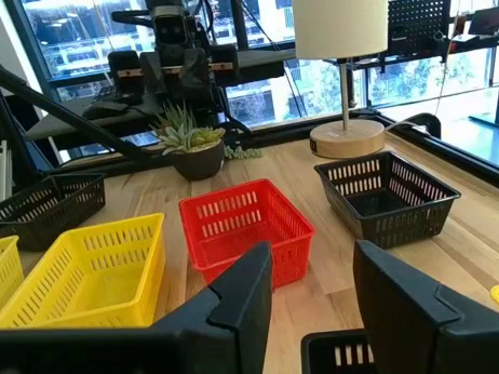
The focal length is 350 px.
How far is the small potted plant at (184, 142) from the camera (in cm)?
63.6
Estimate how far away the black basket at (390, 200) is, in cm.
44.9
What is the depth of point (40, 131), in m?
0.877
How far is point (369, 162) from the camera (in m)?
0.494
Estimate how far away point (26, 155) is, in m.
0.650
